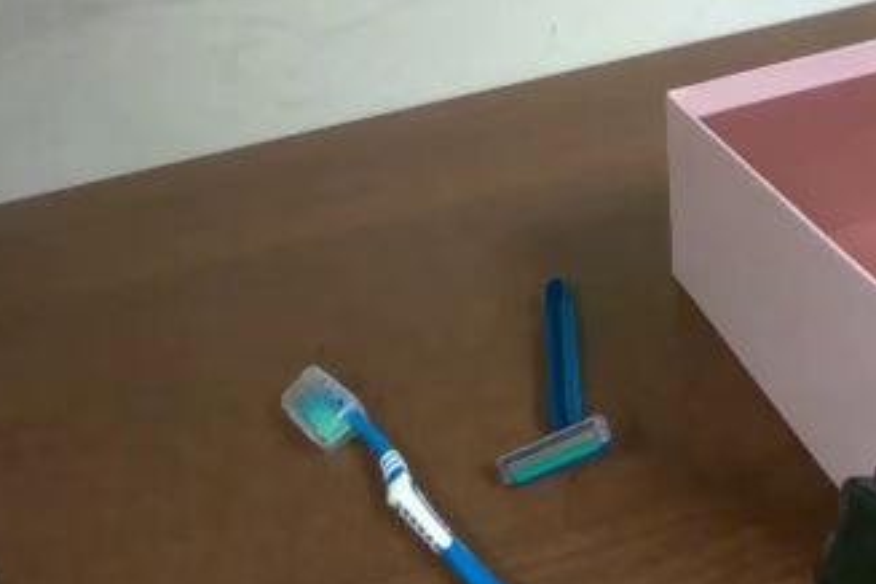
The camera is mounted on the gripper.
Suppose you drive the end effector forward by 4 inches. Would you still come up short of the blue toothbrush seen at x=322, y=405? yes
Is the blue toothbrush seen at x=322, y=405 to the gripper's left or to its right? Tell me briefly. Pretty sure it's left.
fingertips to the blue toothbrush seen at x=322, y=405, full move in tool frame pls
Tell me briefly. Move 1.4 inches left, 5.9 inches down and 8.5 inches forward.
